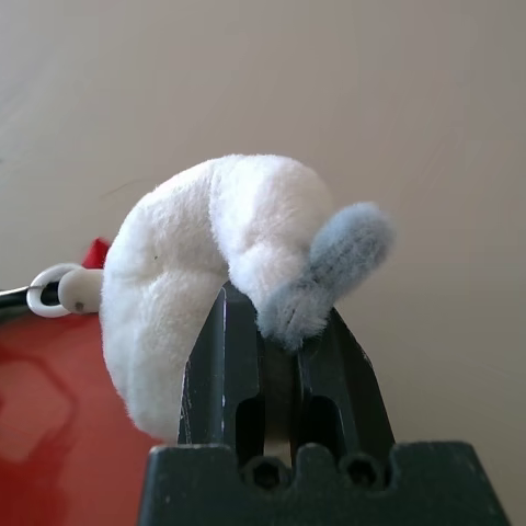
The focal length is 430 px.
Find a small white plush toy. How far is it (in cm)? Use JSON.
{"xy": [252, 219], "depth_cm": 10.5}
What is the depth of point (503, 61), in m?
0.230
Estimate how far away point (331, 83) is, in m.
0.246
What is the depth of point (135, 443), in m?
0.157
